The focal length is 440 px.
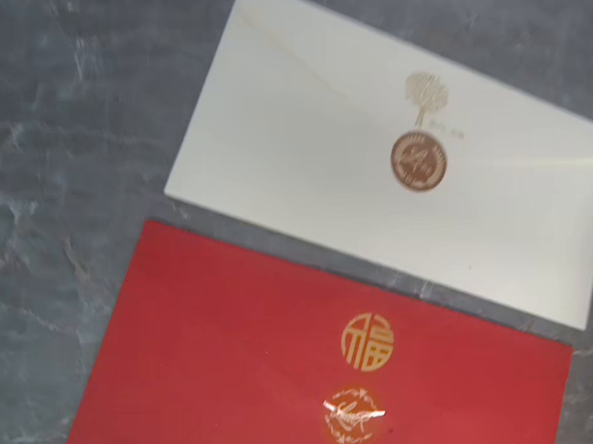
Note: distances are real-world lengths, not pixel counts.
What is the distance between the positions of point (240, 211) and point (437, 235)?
9.7 cm

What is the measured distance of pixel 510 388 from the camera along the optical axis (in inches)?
7.99

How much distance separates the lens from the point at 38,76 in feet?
0.752

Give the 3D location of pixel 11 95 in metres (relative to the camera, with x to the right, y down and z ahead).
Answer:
(-0.118, -0.051, 0.228)

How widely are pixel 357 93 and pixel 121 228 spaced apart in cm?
12.4

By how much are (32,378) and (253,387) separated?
88mm

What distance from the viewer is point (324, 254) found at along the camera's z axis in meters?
0.215

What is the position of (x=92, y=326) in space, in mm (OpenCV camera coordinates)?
(-84, 43, 214)

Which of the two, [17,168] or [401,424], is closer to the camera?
[401,424]

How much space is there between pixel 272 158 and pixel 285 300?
0.211 feet

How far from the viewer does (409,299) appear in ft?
0.690

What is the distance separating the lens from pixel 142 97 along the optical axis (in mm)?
227

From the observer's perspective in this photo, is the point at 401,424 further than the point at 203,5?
No

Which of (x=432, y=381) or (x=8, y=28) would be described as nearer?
(x=432, y=381)

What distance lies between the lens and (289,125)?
0.732ft

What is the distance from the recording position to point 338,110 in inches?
8.81

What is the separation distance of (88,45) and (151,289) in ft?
0.357

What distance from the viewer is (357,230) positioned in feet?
0.707

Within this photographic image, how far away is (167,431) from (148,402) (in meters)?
0.014

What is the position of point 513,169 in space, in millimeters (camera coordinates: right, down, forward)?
(117, -27, 217)

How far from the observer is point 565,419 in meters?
0.200
